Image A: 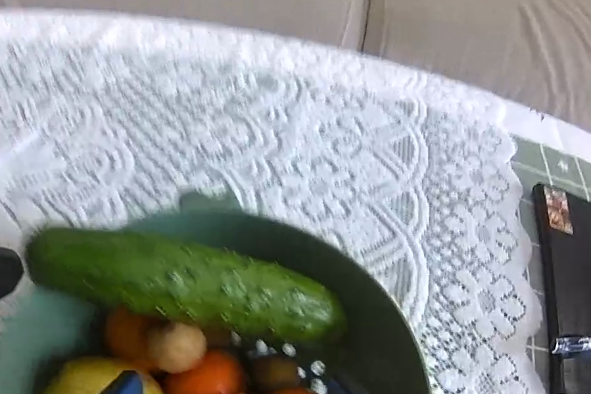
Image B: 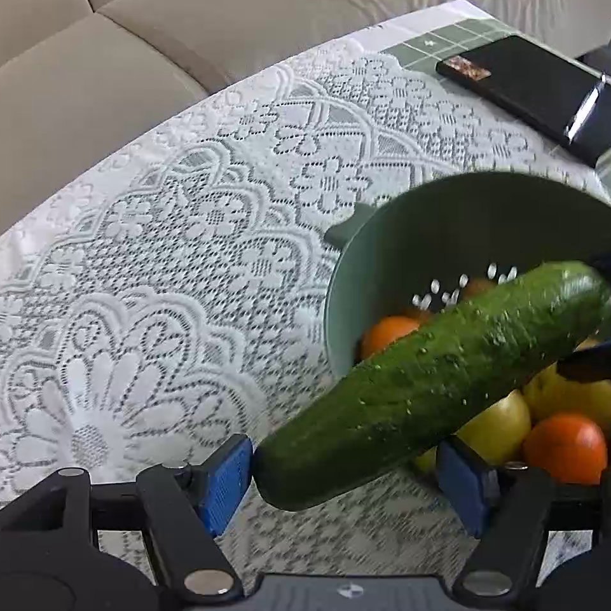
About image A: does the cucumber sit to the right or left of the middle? left
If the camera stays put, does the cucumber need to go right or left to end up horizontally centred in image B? left
